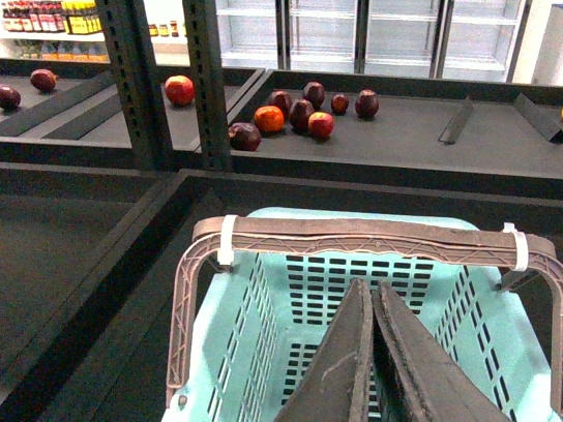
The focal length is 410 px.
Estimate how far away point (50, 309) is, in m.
0.54
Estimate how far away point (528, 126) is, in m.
1.32
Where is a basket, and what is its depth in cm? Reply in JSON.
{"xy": [263, 318], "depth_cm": 50.2}
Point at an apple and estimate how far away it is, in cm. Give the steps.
Location: (321, 121)
Endpoints: (321, 112), (321, 138)
Size in pixels = 138 - 112 = 26 px
Real size ≈ 7.5 cm
Depth = focal length * real size / size in pixels = 410 * 7.5 / 26 = 118.3 cm
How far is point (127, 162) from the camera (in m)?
0.97
